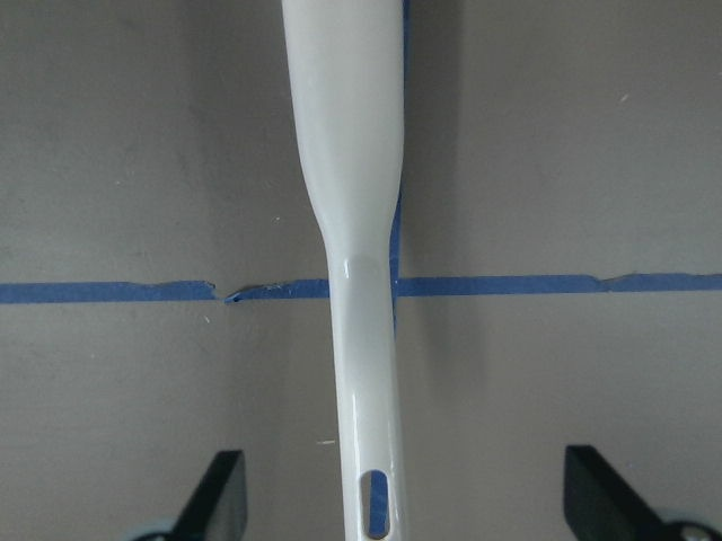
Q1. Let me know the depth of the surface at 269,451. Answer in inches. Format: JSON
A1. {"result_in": 11.1}

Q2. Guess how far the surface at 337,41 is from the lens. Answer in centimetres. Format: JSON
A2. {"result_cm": 16.9}

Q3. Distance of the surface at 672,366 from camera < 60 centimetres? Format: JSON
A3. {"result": true}

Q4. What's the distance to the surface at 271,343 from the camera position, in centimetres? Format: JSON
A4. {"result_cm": 26.2}

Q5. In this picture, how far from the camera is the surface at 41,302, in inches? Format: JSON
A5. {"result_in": 9.6}

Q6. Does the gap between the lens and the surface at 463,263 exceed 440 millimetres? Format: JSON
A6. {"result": false}

